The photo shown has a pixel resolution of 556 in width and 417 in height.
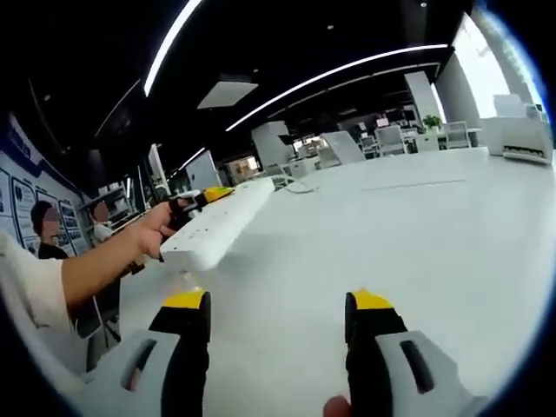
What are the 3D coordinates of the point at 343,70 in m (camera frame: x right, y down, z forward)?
(1.684, -3.590, 3.413)

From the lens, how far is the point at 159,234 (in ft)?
0.93

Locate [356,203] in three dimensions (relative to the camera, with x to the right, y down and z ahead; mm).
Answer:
(171, -17, 370)

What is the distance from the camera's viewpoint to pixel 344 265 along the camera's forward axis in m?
0.20

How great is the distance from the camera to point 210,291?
229 millimetres

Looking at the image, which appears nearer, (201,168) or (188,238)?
(188,238)

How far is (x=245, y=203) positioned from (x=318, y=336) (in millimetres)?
170

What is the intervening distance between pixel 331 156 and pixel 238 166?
9.760 feet

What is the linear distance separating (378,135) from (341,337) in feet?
10.33

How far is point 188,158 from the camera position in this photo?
493.4 cm

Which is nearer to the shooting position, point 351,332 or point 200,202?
point 351,332

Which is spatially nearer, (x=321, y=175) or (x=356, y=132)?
(x=321, y=175)

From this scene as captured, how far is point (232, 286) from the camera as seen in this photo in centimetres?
22.9

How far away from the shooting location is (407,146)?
2267 millimetres

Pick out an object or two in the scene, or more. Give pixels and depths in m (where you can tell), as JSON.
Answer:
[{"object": "long white power strip", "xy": [217, 223], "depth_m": 0.181}, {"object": "printer", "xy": [521, 130]}, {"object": "white table", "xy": [417, 234], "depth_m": 0.187}]

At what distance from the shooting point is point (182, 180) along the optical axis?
16.960ft

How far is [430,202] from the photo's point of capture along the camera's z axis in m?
0.24

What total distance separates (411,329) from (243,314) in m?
0.16
